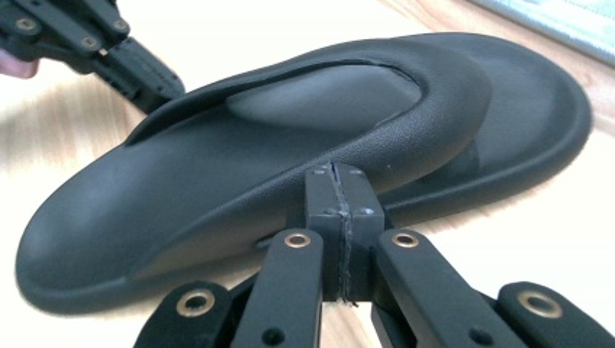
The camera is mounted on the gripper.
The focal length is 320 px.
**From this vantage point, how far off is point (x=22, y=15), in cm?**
14.1 cm.

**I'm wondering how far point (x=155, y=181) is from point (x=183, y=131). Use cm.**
3.1 cm.

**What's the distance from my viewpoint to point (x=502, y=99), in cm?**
15.6 cm.

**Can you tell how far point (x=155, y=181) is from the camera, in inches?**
6.4 in.

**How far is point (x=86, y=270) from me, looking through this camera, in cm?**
14.6 cm.

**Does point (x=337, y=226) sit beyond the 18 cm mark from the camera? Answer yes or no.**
No.

